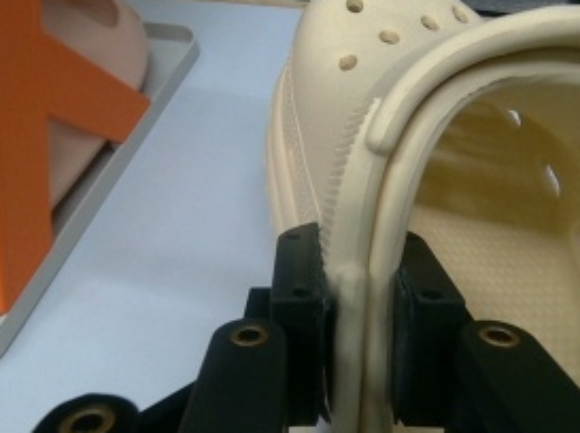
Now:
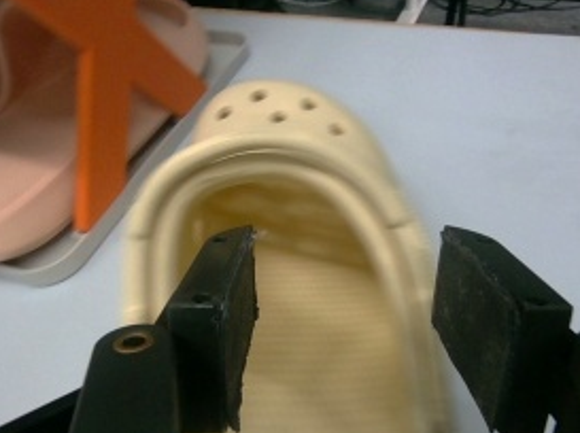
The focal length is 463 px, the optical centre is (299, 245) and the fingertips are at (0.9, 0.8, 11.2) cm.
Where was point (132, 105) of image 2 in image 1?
[53, 139]
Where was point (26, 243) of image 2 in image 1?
out of view
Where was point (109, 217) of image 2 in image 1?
[34, 286]
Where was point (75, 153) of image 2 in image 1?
out of view
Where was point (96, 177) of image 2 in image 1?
[8, 242]
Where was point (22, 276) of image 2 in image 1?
out of view
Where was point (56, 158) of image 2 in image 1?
out of view
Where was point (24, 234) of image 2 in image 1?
out of view
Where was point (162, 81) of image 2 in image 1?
[89, 104]
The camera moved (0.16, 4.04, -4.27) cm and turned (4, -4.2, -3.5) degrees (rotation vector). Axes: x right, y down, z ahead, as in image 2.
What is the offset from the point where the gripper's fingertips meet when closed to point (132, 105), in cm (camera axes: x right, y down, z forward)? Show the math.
In image 1: (53, 139)
Lens distortion: small
With the camera's turn undone = (53, 139) rotated by (-4, 4.2, 3.5) degrees = (104, 163)
Shift in y = 163 - 105 = 58 px
Pixels from centre = 163 - 245 = -82 px
Depth = (focal length * move down - pixels from centre * move ahead) / shift = (463 * 4.04 - (-82) * (-4.27)) / 58 = (1870.52 - 350.14) / 58 = 1520.38 / 58 = 26.2 cm
Right of the camera = (x - centre x) * depth / focal length = (132 - 299) * 26.2 / 463 = -9.5 cm
Down from the camera = (y - centre y) * depth / focal length = (105 - 245) * 26.2 / 463 = -7.9 cm
From the fingertips = (right, down, depth) - fingertips = (-9.5, -7.9, 26.2) - (0.9, 0.8, 11.2) = (-10.4, -8.7, 15.0) cm
Between the fingers? no
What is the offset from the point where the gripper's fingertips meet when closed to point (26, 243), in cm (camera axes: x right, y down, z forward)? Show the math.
In image 1: out of view, so can't triangulate
Depth by eye ≈ 22.6 cm
Right of the camera ≈ -13.5 cm
Down from the camera ≈ -0.1 cm
From the fingertips = (right, down, depth) - fingertips = (-13.5, -0.1, 22.6) - (0.9, 0.8, 11.2) = (-14.4, -0.9, 11.4) cm
Between the fingers? no
